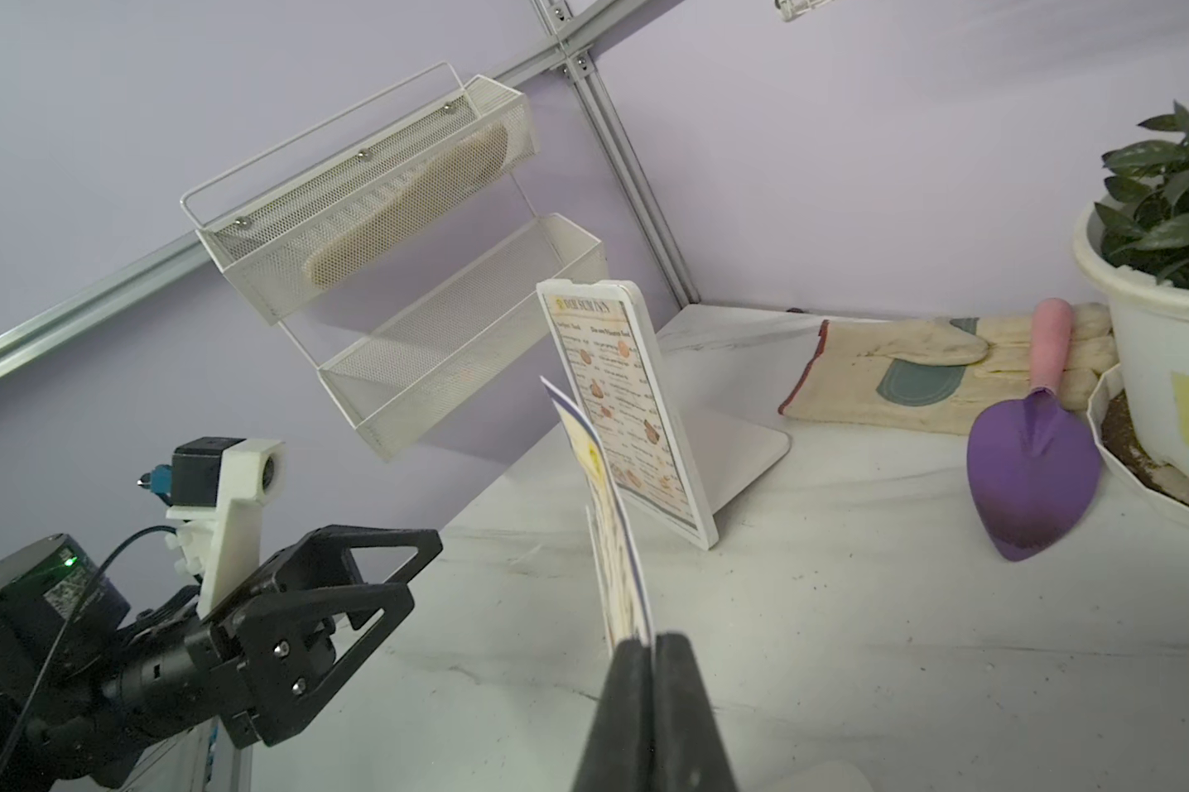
Q: After the wrist spins the camera 360 degrees about its viewing axis, where does the cloth at pixel (885,373) appear, right or left?
A: right
Q: In normalised coordinates running from -1 at the left edge to +1 at the right edge, is the purple trowel at pixel (1034,463)'s horizontal coordinate positive or negative?
A: positive
Q: If the photo were rotated 180 degrees, which side would the purple trowel at pixel (1034,463) end up on, right or left?
A: left
